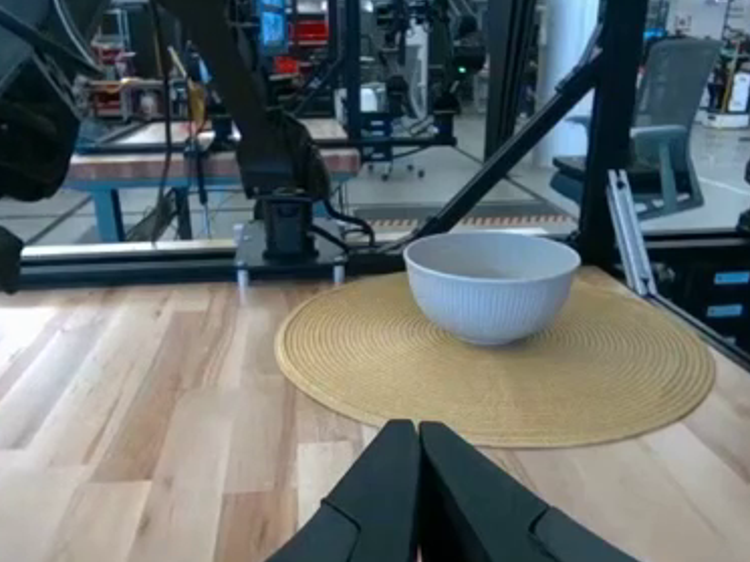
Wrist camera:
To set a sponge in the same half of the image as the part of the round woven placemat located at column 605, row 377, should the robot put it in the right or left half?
right
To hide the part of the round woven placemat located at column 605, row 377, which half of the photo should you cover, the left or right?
right
